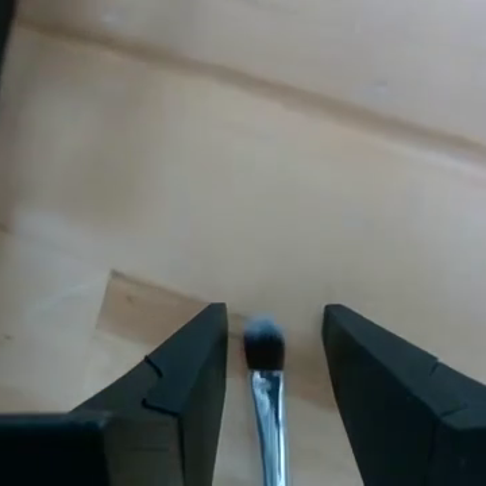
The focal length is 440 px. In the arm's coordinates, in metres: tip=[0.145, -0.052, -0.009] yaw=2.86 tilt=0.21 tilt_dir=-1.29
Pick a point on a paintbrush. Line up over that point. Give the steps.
Paintbrush: pixel (265, 371)
Where the gripper would land: (278, 322)
Error right in the picture: about -0.003 m
Error up in the picture: about -0.012 m
Picture right, in the arm's axes = (cos(yaw), sin(yaw)) = (cos(2.86), sin(2.86)) = (-0.961, 0.278)
Picture up, in the arm's axes = (-sin(yaw), cos(yaw)) = (-0.278, -0.961)
Move = error right * picture right + error up * picture up = -0.003 * (-0.961, 0.278) + (-0.012) * (-0.278, -0.961) = (0.006, 0.011) m
Goal = tip + move = (0.145, -0.052) + (0.006, 0.011) = (0.151, -0.041) m
Length of the move = sqrt(0.006^2 + 0.011^2) = 0.013 m
Lined up before the move (within 0.02 m)? 0.013 < 0.02, so yes
